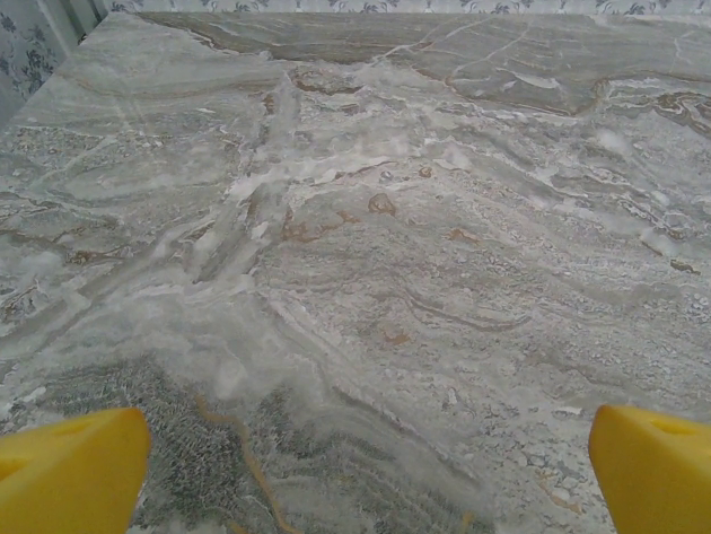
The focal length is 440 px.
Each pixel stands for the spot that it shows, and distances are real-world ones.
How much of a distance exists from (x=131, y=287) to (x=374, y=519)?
0.457ft

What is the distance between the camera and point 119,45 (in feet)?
1.110

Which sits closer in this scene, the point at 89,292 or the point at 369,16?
the point at 89,292

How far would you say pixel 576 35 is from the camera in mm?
327

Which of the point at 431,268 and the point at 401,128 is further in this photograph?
the point at 401,128

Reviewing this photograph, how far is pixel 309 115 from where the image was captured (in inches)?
10.74

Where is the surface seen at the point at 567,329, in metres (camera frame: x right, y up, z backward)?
(0.085, -0.025, -0.177)

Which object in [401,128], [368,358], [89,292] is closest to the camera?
[368,358]

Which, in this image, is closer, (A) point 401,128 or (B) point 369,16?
(A) point 401,128

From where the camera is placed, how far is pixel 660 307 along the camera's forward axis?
7.16 inches

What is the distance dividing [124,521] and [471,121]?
253 mm

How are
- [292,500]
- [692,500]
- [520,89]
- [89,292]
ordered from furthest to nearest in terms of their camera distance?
[520,89] → [89,292] → [292,500] → [692,500]

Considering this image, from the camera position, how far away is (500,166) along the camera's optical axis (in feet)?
0.784

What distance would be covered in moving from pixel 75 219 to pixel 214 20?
223mm

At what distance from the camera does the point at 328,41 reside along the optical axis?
33.2cm

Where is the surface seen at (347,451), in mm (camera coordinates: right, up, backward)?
(-3, -63, -151)

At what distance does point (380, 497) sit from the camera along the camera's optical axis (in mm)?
142

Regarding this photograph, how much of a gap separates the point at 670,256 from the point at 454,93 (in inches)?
6.25

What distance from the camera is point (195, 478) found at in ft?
0.483

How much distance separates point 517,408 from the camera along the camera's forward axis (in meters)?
0.158

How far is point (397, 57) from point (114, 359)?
0.868ft

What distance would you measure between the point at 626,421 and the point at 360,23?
1.153 ft

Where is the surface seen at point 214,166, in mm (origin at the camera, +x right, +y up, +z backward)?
(-78, 56, -246)
